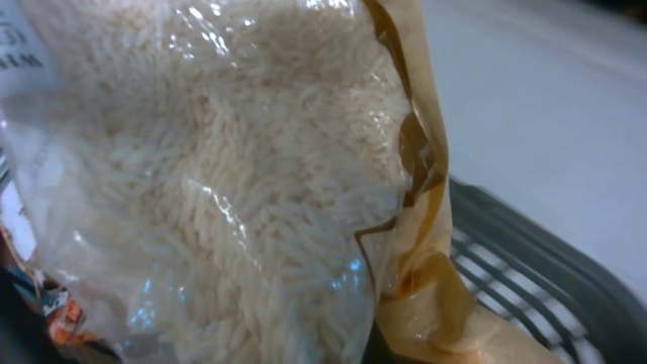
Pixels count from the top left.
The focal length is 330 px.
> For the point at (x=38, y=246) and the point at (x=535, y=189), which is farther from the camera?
the point at (x=535, y=189)
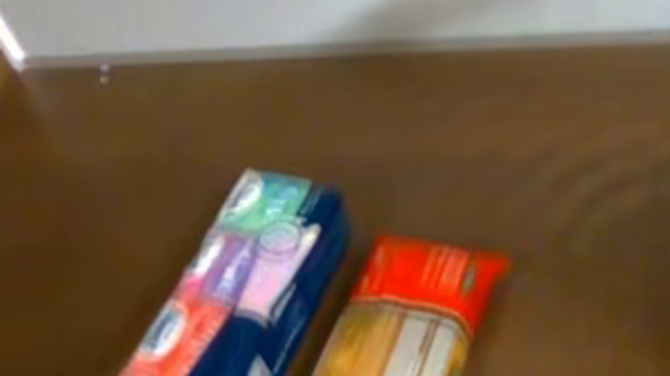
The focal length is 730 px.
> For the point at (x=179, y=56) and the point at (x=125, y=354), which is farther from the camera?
the point at (x=179, y=56)
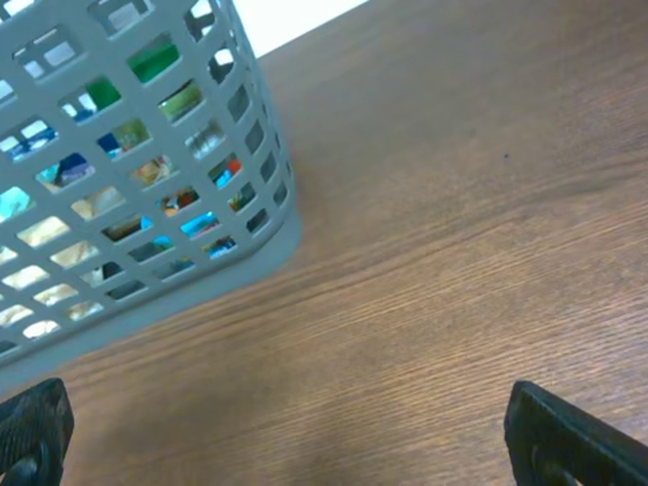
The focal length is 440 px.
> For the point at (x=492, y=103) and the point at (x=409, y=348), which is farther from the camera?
the point at (x=492, y=103)
